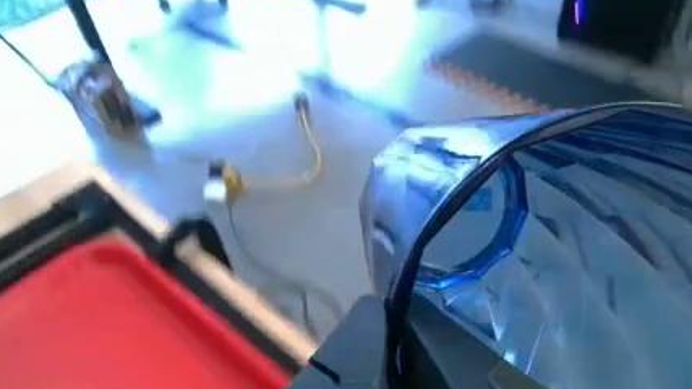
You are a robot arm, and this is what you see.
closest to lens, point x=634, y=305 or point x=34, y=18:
point x=634, y=305
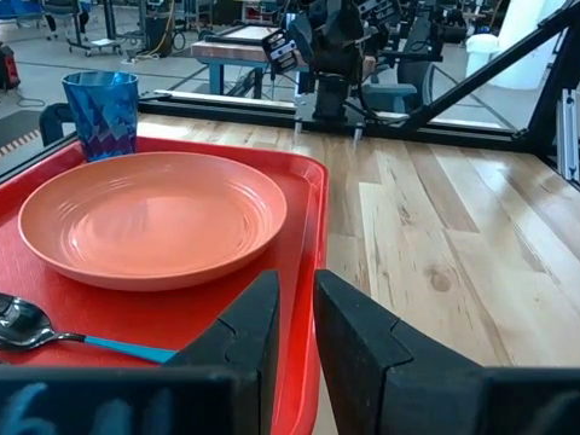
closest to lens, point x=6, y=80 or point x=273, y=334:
point x=273, y=334
